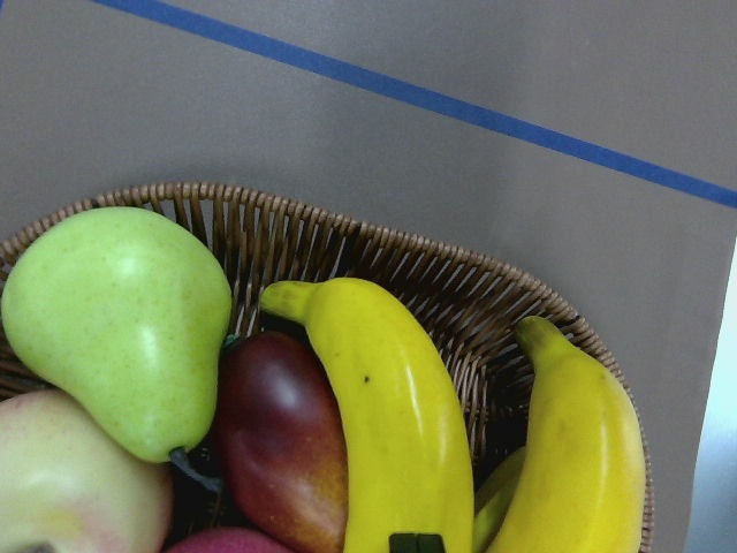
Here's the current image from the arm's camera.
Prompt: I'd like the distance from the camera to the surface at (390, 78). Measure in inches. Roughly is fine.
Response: 11 inches

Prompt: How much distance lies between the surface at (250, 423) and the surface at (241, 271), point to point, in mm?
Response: 78 millimeters

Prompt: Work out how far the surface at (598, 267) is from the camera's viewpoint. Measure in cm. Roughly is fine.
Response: 29 centimeters

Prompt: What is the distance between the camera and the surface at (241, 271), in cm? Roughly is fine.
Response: 24 centimeters

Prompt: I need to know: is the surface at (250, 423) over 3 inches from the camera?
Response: yes

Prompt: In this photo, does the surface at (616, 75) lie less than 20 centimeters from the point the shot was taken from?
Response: no

